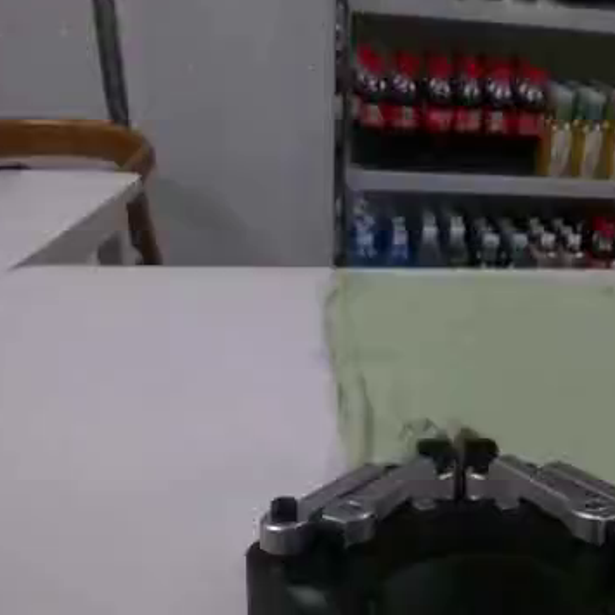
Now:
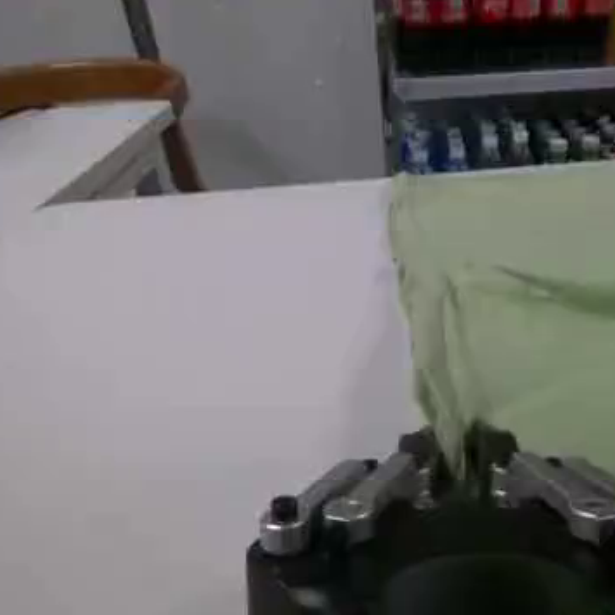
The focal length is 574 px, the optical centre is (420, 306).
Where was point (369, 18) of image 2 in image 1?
[328, 112]
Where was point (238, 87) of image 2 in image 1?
[202, 157]
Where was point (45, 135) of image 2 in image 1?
[23, 201]
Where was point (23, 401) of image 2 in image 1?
[0, 429]
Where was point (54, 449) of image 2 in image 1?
[25, 467]
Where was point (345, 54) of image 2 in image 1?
[307, 138]
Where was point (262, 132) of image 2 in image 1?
[221, 200]
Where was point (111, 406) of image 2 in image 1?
[73, 437]
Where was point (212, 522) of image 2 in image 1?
[145, 524]
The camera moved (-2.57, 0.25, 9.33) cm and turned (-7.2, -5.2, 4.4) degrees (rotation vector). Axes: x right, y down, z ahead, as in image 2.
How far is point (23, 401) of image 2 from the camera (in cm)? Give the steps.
Match in image 1: (0, 429)
Lens distortion: small
Corrected for the turn = (0, 429) rotated by (7.2, 5.2, -4.4) degrees = (90, 378)
Parallax in x = 90 - 23 = 67 px
Pixels from centre = 90 - 420 = -330 px
Depth = (focal length * move right - pixels from centre * move ahead) / parallax = (574 * (-2.57) - (-330) * 9.33) / 67 = (-1475.18 - (-3078.9)) / 67 = 1603.72 / 67 = 23.9 cm
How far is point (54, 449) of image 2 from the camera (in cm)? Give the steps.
Match in image 1: (25, 467)
Lens distortion: small
Corrected for the turn = (25, 467) rotated by (7.2, 5.2, -4.4) degrees = (117, 410)
Parallax in x = 117 - 54 = 63 px
Pixels from centre = 117 - 420 = -303 px
Depth = (focal length * move right - pixels from centre * move ahead) / parallax = (574 * (-2.57) - (-303) * 9.33) / 63 = (-1475.18 - (-2826.99)) / 63 = 1351.81 / 63 = 21.5 cm
